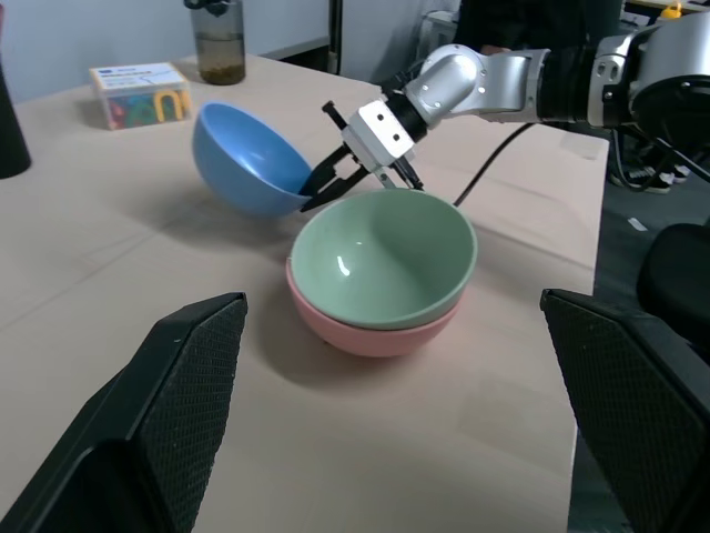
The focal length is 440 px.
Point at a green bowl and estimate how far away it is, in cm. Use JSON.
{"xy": [385, 260], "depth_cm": 36.5}
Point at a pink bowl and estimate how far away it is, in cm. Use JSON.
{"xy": [368, 343], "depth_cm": 27.7}
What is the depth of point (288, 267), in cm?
30.4
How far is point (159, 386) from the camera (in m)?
0.063
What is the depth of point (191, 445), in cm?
7.0
